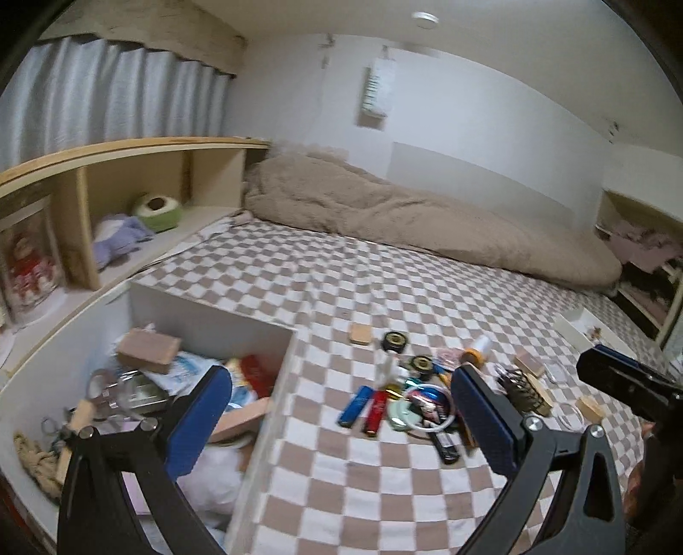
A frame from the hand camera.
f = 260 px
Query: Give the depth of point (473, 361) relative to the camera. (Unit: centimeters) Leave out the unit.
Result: 41.9
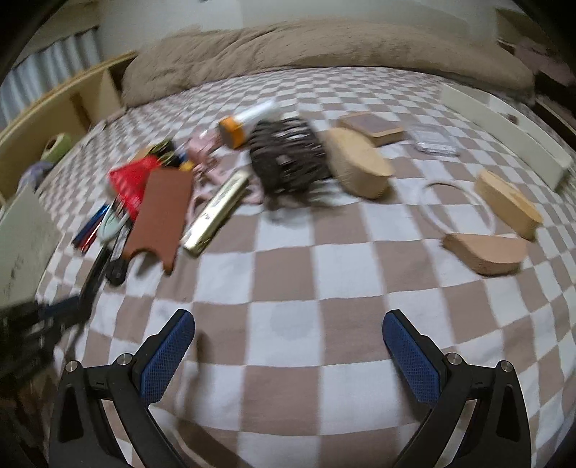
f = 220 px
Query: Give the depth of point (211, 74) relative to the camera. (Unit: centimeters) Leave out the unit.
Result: 60.0
